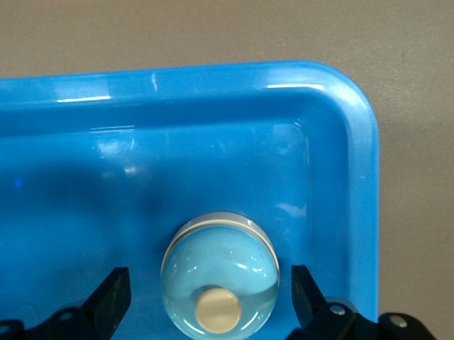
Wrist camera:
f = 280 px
How far left or right of the fingertips is the blue bell @ (218,273)?
Answer:
right by 0.6 centimeters
Compute the depth of the blue bell @ (218,273) in camera coordinates.
(A) 12.3 centimeters
(B) 24.9 centimeters
(C) 50.4 centimeters
Answer:
A
